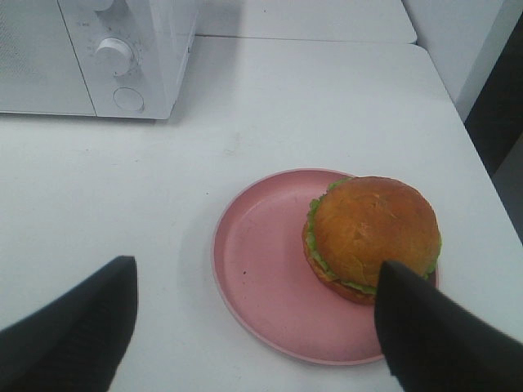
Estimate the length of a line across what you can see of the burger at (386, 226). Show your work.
True size ≈ 11.1 cm
Opposite edges: (309, 263), (431, 206)
Apparent size = √((431 − 309)² + (263 − 206)²) = 135 px
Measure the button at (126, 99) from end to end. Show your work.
True size ≈ 3.6 cm
Opposite edges: (113, 99), (143, 99)
Apparent size = 143 − 113 = 30 px
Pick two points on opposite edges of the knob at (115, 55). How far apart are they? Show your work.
True size ≈ 3.3 cm
Opposite edges: (106, 67), (125, 43)
Apparent size = √((125 − 106)² + (67 − 43)²) = 31 px
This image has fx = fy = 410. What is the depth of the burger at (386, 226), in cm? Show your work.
Depth = focal length × true size ÷ apparent size = 410 × 11.1 ÷ 135 = 33.7 cm
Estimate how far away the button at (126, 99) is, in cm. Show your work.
Depth = focal length × true size ÷ apparent size = 410 × 3.6 ÷ 30 = 49.2 cm
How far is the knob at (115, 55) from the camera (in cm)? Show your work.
Depth = focal length × true size ÷ apparent size = 410 × 3.3 ÷ 31 = 43.6 cm
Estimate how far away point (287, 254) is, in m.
0.395
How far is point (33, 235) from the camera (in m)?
0.416
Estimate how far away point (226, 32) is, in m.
0.699
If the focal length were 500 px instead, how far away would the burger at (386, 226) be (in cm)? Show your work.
Depth = focal length × true size ÷ apparent size = 500 × 11.1 ÷ 135 = 41.1 cm
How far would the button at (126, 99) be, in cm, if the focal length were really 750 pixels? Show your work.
Depth = focal length × true size ÷ apparent size = 750 × 3.6 ÷ 30 = 90.0 cm
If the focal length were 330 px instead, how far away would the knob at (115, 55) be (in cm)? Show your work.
Depth = focal length × true size ÷ apparent size = 330 × 3.3 ÷ 31 = 35.1 cm
